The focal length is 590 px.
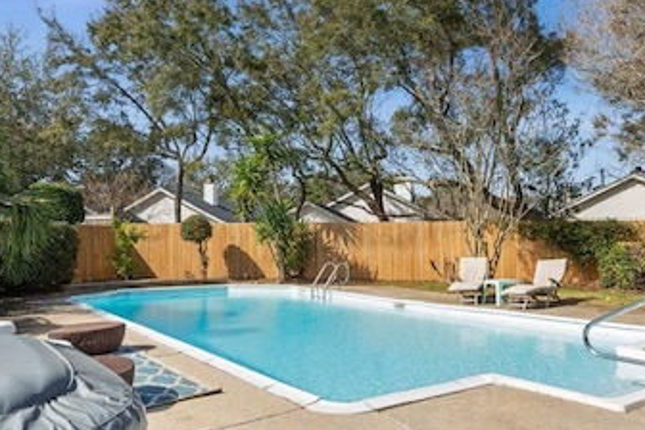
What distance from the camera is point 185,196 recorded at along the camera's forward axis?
2927 centimetres

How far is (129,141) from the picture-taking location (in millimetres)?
23280

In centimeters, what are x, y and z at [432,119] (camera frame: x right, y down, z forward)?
(326, -278, 1719)

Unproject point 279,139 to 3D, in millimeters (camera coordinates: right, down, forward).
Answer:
(-1360, -2401, 18851)

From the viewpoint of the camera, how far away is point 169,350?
7.27 m

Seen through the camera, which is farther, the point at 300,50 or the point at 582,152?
the point at 300,50

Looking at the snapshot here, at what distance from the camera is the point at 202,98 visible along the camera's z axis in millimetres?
21366

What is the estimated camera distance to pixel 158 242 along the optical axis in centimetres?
1880

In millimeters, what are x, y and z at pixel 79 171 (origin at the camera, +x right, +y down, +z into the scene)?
(-13129, -2301, 32426)

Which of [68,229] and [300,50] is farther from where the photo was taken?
[300,50]

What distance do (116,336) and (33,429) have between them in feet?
12.6

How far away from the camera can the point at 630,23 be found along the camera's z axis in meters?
11.9

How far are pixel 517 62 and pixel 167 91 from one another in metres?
11.7

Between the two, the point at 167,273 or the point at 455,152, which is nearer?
the point at 455,152

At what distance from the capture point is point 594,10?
12150 millimetres

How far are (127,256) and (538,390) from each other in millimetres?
14939

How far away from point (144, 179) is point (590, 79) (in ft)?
98.3

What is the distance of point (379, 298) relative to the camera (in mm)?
12981

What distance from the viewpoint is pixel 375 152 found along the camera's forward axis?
1977cm

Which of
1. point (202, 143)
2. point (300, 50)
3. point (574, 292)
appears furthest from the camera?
point (202, 143)

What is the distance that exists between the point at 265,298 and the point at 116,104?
12.7 metres

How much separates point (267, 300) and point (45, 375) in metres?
12.6

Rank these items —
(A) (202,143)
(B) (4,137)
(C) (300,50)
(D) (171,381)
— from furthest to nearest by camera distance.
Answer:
(A) (202,143), (C) (300,50), (B) (4,137), (D) (171,381)
